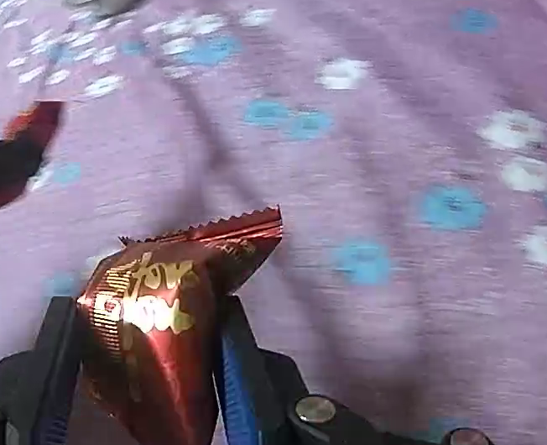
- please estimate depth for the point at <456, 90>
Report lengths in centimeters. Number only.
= 24.2
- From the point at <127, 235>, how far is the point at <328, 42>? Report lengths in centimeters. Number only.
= 16.4
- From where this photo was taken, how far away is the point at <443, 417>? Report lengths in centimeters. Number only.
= 16.3
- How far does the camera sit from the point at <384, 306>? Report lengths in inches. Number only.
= 7.7
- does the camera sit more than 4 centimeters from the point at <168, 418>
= yes
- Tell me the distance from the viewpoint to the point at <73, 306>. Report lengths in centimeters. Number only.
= 10.9
